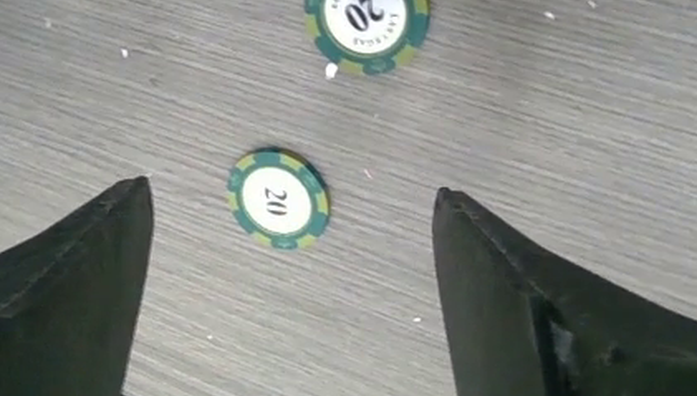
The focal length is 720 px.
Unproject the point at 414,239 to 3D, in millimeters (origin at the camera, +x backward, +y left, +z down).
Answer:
(-253, -22, 14)

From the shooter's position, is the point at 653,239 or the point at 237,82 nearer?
the point at 653,239

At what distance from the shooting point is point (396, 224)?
25.3 cm

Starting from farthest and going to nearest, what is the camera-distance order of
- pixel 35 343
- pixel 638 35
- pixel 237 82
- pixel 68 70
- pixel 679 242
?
pixel 68 70, pixel 237 82, pixel 679 242, pixel 638 35, pixel 35 343

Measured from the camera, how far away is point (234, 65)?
0.244 meters

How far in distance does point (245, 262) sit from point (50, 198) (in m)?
0.094

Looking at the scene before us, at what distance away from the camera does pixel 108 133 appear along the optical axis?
10.86 inches

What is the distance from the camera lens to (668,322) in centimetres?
8.4

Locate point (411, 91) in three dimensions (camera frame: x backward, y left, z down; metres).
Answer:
(-0.228, -0.020, -0.034)

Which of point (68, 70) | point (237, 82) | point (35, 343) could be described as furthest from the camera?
point (68, 70)

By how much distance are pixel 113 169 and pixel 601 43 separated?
18.7 cm

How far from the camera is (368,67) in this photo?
0.741ft

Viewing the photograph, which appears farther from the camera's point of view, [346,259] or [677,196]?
[346,259]

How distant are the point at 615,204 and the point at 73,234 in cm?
16.9

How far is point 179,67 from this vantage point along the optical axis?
9.90 inches

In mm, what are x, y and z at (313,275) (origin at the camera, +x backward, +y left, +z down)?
(-275, 14, 29)

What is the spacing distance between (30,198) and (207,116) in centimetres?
10.5

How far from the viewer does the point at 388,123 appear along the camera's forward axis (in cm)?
23.6

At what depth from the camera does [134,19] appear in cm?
24.8

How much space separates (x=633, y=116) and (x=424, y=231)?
7.7 centimetres

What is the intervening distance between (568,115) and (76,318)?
160 millimetres

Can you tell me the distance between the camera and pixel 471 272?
120mm

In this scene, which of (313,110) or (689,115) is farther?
(313,110)
